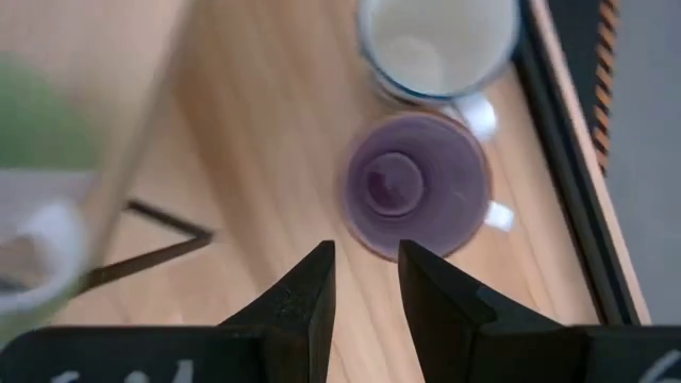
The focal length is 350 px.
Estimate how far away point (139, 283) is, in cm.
30.9
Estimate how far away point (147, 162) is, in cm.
30.5
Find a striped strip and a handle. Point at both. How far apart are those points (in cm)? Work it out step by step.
Striped strip: at (603, 69), depth ≈ 29.2 cm
Handle: at (469, 110), depth ≈ 20.0 cm
Gap in the image plane ≈ 16.2 cm
Depth gap = 29.2 − 20.0 = 9.2 cm
Distance = √(gap in the image plane² + depth gap²) = √(16.2² + 9.2²) = 18.6 cm
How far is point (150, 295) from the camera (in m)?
0.309
